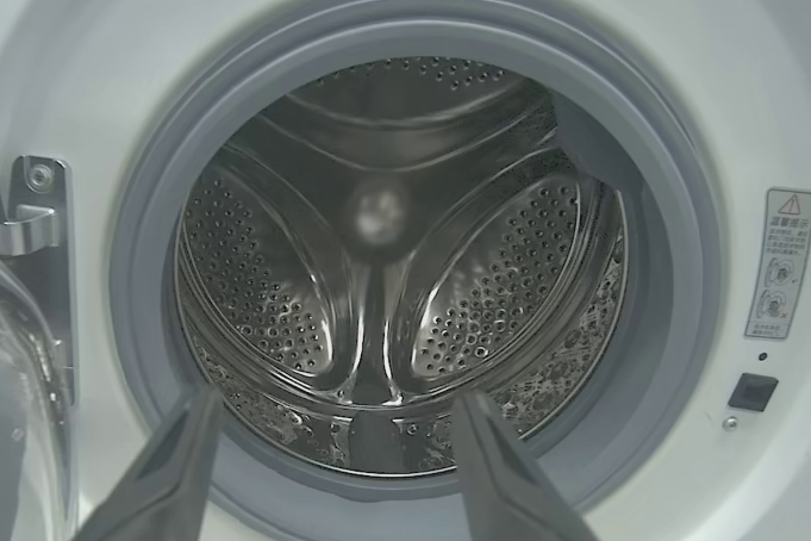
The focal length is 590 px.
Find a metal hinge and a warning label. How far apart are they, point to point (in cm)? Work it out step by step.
Metal hinge: at (33, 224), depth ≈ 27.8 cm
Warning label: at (790, 203), depth ≈ 28.8 cm
Offset in the image plane ≈ 37.1 cm
Depth offset = 28.8 - 27.8 = 1.0 cm
Total distance = √(offset in the image plane² + depth offset²) = √(37.1² + 1.0²) = 37.1 cm
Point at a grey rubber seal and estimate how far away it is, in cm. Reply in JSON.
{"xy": [356, 518], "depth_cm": 41.0}
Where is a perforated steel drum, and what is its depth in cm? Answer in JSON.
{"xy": [398, 256], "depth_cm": 65.7}
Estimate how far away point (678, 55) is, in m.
0.261
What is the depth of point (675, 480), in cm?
36.4
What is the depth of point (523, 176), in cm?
59.6
